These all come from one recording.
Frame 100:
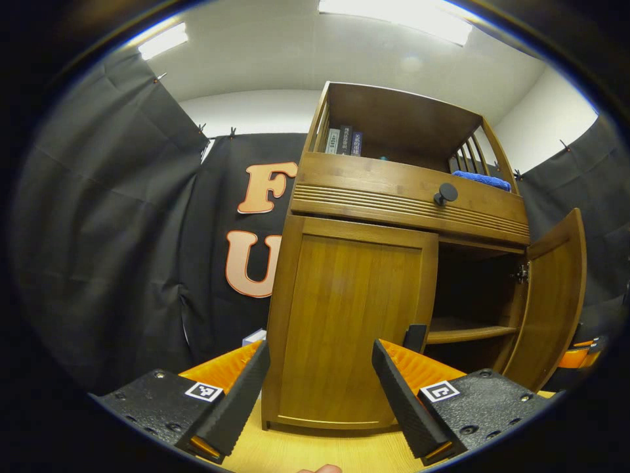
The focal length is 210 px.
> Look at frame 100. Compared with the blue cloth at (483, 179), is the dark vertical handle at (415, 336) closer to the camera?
yes
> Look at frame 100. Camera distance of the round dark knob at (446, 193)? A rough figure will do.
Roughly 31 centimetres from the viewpoint.
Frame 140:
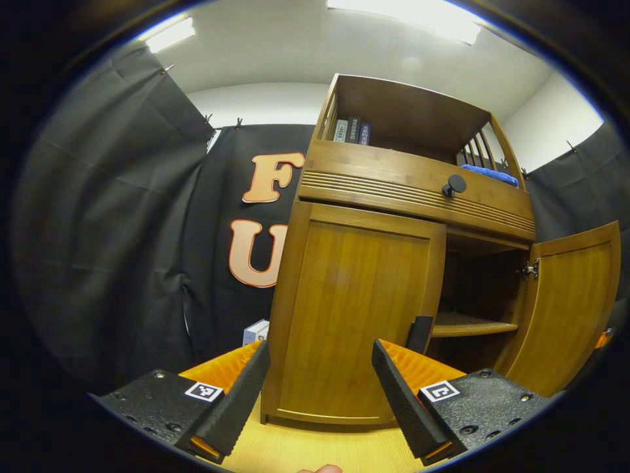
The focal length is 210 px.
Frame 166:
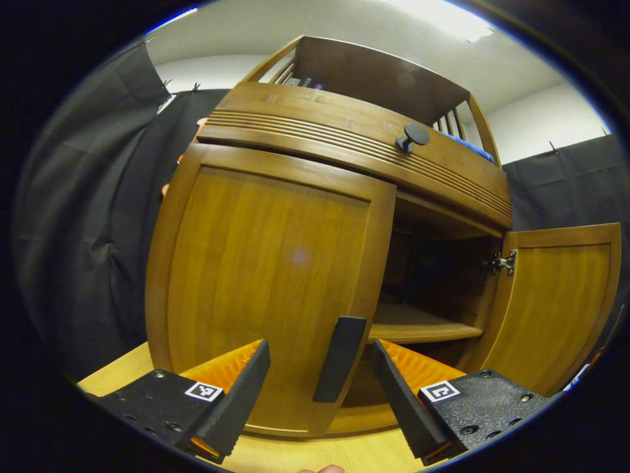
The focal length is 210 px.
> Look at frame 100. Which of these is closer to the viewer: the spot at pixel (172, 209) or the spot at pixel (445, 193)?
It looks like the spot at pixel (445, 193) is nearer.
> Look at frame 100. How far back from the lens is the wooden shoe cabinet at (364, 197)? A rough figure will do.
It's 35 centimetres away.
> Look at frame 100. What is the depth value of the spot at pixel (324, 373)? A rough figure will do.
About 29 centimetres.
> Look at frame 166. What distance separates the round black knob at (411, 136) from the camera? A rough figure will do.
It's 21 centimetres away.
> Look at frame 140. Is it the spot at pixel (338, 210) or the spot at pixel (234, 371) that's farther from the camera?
The spot at pixel (338, 210) lies farther out.
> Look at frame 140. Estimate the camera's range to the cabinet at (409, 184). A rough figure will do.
Close to 34 centimetres.
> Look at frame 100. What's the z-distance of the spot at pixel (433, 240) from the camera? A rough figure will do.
It's roughly 33 centimetres from the lens.
